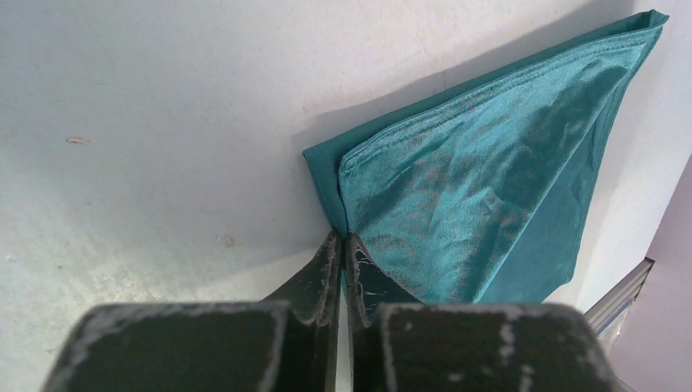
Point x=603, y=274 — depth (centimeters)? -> 43.2 cm or so.
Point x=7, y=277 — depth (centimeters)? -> 9.2 cm or so.
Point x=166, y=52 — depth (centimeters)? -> 9.3 cm or so.
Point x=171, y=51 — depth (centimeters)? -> 9.3 cm or so.
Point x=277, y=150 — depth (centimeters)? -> 12.2 cm or so.
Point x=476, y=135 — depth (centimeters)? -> 17.6 cm or so.
